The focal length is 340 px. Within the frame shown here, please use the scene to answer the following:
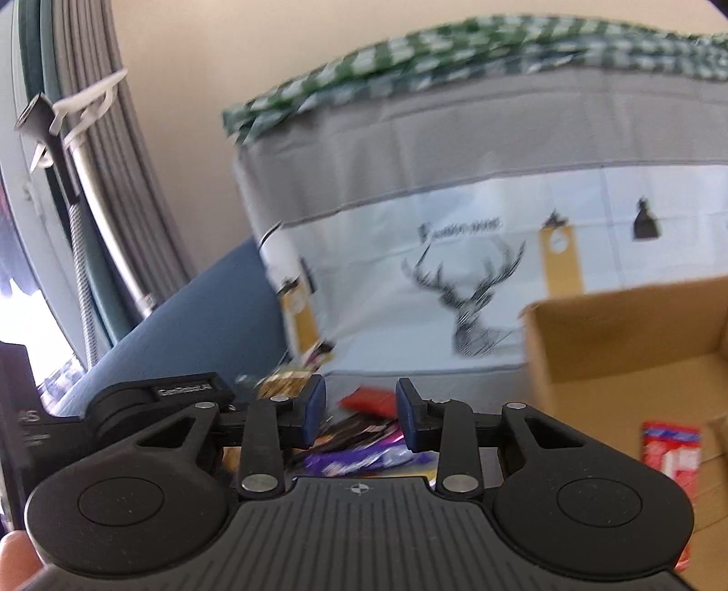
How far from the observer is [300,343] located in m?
0.49

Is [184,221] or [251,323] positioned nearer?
[251,323]

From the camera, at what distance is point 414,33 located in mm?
503

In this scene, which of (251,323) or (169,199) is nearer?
(251,323)

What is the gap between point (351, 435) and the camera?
0.33 meters

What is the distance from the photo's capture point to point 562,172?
42.3 centimetres

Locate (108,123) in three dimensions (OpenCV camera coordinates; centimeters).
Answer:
(-66.9, -48.2, 61.7)

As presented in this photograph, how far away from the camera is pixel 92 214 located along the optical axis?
0.54m

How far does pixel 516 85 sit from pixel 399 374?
46.9 cm

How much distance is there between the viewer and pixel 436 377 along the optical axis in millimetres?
410

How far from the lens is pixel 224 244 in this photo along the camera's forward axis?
0.87 metres

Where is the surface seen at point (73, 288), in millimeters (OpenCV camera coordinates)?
(-770, -43, 667)

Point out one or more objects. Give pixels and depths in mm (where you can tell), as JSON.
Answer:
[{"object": "cardboard box", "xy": [628, 359], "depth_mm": 268}, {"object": "purple packet", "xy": [364, 457], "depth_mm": 302}, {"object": "red packet", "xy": [669, 455]}]

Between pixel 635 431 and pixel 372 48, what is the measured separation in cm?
68.8

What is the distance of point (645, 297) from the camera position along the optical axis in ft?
0.76

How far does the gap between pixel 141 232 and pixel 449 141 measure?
77.0cm

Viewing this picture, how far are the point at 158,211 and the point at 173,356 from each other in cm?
68.5

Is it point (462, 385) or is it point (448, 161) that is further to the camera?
point (448, 161)
